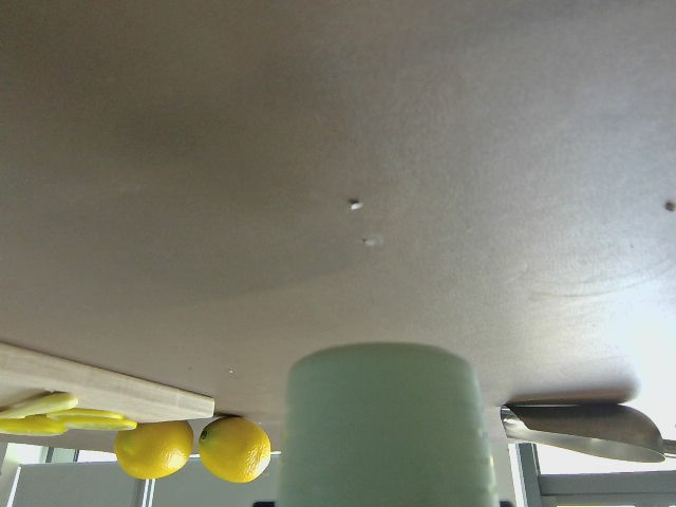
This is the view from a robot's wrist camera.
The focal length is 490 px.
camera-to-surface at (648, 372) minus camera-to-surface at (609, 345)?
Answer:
6.4 centimeters
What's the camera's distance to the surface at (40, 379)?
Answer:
30.1 centimeters
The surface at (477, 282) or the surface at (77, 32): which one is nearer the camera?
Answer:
the surface at (77, 32)
